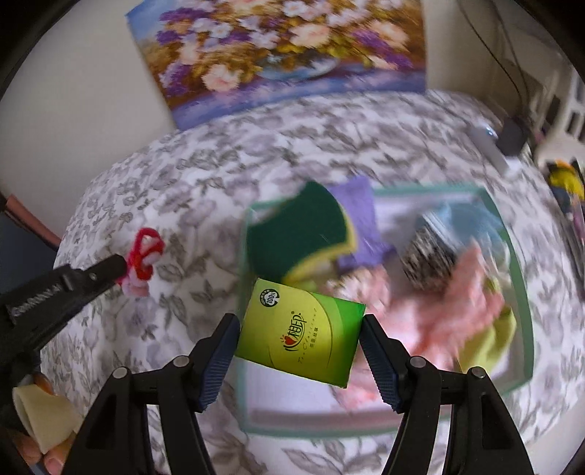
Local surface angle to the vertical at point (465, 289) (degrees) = 4
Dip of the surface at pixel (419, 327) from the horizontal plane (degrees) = 26
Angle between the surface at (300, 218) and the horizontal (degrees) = 22
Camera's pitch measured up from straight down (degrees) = 32
